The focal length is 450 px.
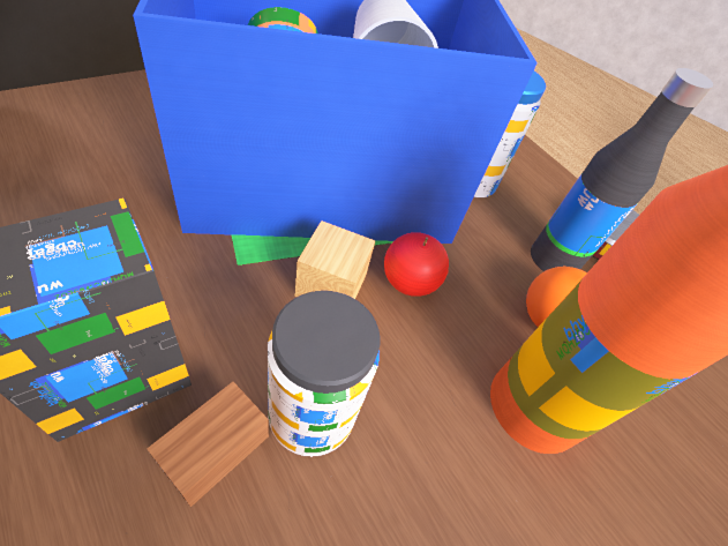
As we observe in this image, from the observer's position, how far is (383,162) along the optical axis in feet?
1.404

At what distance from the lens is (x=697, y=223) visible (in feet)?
0.733

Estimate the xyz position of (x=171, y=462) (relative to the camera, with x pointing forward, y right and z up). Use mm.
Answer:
(308, -131, -129)

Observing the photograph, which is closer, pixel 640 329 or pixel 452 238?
pixel 640 329

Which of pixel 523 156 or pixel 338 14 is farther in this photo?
pixel 523 156

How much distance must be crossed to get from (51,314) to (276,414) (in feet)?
0.504

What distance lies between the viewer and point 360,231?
19.78 inches

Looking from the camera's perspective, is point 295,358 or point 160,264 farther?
point 160,264

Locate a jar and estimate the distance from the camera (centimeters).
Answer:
[320,369], 26.2 centimeters

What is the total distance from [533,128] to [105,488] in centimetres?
228.0

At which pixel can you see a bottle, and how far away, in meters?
(617, 177), 0.419 meters

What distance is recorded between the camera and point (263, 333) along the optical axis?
1.389 ft

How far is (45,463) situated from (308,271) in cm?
24.5

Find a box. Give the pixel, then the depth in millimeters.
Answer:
(80, 320), 257 millimeters

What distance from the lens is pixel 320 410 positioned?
0.281 m

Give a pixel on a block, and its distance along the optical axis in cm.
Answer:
(210, 442), 32.0 cm

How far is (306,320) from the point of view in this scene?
11.06 inches

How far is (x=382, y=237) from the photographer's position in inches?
20.21

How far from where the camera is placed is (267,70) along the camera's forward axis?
347 mm

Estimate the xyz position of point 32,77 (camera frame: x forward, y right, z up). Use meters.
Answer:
(0.845, -0.619, 0.364)

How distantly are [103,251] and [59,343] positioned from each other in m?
0.060
